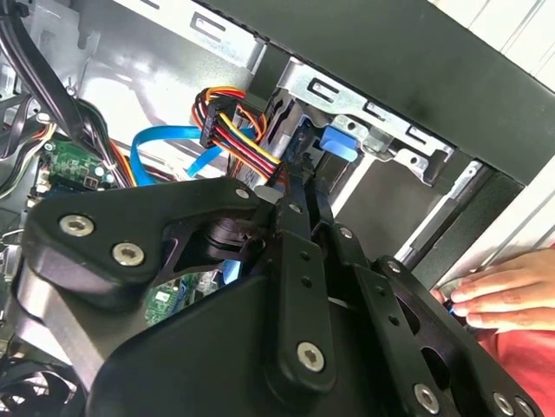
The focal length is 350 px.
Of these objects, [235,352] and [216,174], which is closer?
[235,352]

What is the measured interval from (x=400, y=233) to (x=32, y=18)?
0.824ft

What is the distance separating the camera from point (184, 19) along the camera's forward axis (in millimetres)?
117

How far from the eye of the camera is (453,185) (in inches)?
6.18

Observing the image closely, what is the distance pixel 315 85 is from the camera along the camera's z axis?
0.131 meters

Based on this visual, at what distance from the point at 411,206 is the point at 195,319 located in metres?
0.160

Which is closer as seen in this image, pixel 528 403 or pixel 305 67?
pixel 528 403

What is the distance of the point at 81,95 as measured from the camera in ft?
0.938

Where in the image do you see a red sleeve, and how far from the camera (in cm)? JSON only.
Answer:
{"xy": [525, 369], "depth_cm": 57.1}

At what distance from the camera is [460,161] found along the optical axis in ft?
0.498

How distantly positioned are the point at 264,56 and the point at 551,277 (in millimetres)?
418

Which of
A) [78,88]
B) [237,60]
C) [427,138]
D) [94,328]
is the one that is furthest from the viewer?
[78,88]

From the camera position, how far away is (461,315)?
1.317 ft

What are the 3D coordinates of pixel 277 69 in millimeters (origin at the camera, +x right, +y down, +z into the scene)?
(1, -51, 127)

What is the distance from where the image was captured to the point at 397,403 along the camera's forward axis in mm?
65

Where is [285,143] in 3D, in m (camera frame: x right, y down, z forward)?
(0.005, -0.030, 0.164)

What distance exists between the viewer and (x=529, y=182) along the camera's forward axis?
0.504 ft

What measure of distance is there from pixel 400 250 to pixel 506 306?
277 millimetres
